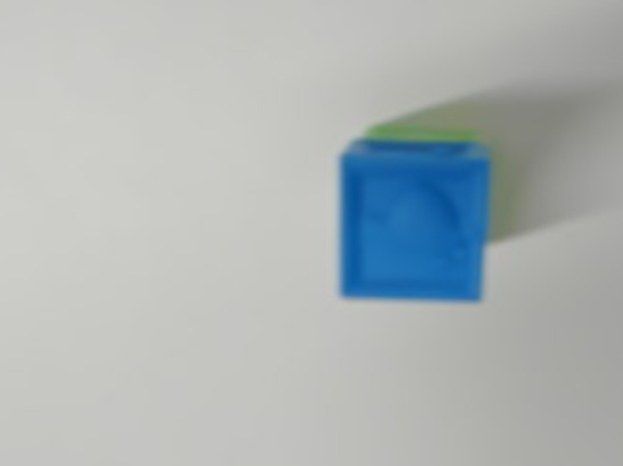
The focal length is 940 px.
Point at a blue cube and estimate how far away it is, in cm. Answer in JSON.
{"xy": [416, 196], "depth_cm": 34.0}
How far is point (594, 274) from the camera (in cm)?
45.2
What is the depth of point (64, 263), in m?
0.454
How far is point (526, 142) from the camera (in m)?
0.435
